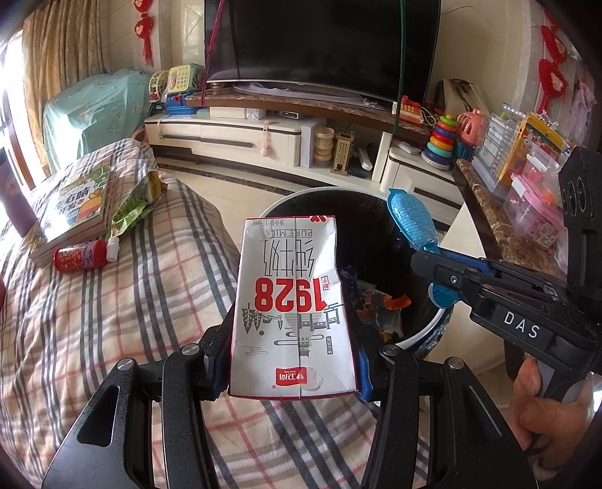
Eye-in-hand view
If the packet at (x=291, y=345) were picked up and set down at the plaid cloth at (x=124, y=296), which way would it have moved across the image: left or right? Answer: left
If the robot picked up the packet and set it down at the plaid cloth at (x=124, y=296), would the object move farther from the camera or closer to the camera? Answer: farther
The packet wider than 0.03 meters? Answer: Yes.
